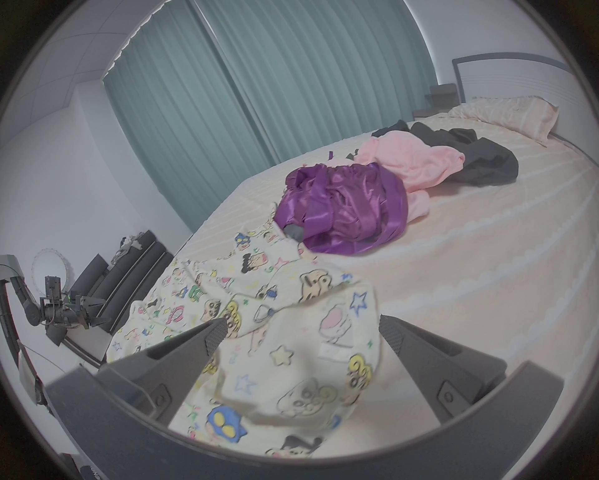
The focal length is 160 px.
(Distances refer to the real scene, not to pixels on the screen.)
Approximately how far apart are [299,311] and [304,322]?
0.014 m

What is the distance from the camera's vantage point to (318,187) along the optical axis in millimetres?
270

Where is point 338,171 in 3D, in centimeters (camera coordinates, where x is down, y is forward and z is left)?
(-13.1, 29.2, -7.4)

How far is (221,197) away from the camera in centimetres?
178.2

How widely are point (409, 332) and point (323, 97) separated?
161.1 centimetres

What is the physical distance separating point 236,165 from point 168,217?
3.933 ft

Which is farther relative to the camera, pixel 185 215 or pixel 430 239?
pixel 185 215

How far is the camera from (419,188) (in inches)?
8.91

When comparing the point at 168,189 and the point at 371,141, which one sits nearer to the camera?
the point at 371,141

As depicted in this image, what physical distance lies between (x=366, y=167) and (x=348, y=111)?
1336mm

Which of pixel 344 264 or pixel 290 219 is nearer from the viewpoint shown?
pixel 344 264

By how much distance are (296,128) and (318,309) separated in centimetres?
152.0

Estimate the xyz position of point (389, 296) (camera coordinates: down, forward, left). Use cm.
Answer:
(5.9, 15.2, -9.5)

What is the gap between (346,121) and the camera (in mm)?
1191

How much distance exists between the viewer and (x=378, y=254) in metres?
0.198

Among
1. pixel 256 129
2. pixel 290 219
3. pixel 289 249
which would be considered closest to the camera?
pixel 289 249

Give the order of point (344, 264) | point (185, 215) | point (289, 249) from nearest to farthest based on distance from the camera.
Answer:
point (344, 264), point (289, 249), point (185, 215)

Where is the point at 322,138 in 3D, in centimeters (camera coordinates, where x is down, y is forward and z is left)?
(-91.4, 130.1, -20.4)

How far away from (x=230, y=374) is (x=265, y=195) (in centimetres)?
58.1

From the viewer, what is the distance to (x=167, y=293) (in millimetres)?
354

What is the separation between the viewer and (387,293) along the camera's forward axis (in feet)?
0.508

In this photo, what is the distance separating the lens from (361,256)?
0.208m

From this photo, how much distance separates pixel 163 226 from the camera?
5.549 ft
